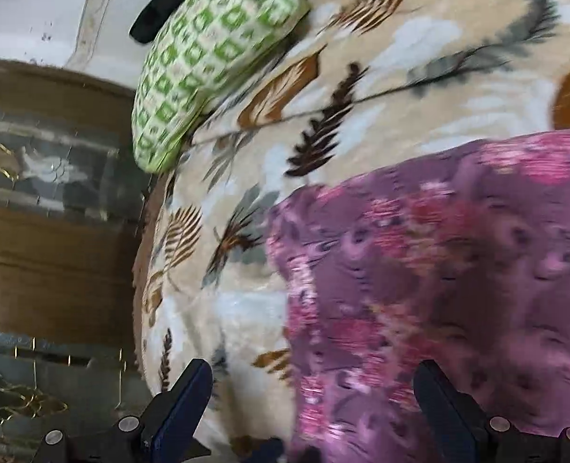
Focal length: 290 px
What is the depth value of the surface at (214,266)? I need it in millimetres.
375 mm.

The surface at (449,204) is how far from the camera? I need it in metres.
0.139 m.

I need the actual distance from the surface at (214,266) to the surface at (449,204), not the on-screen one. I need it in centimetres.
30.3 cm.

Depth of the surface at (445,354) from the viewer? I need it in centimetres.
11.6 cm.

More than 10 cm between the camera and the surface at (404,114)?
Yes.

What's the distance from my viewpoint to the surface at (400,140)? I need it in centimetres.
21.7 cm.

